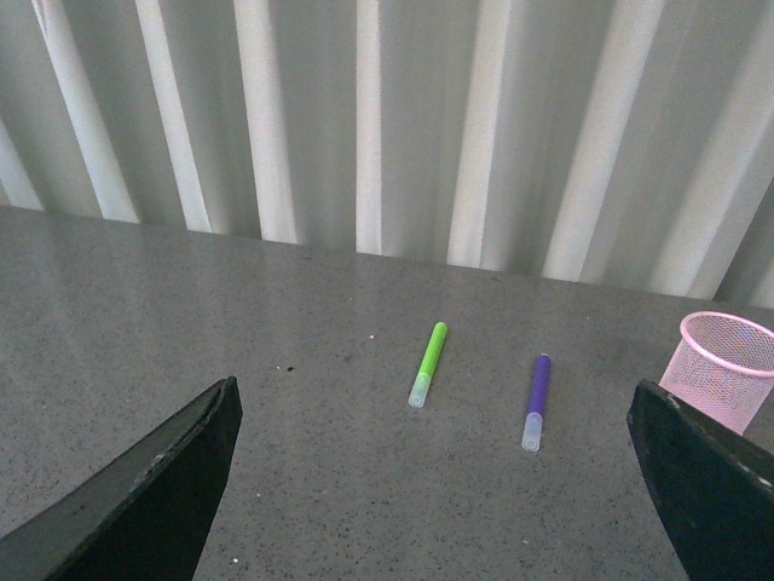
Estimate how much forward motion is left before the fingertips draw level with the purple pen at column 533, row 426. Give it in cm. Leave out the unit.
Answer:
25
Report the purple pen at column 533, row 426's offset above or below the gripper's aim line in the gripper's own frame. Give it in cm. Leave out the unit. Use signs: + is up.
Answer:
-26
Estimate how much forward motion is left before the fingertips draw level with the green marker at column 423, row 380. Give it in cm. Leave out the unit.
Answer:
31
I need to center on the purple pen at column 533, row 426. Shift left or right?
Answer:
right
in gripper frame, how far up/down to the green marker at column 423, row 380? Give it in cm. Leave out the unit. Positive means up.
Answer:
-25
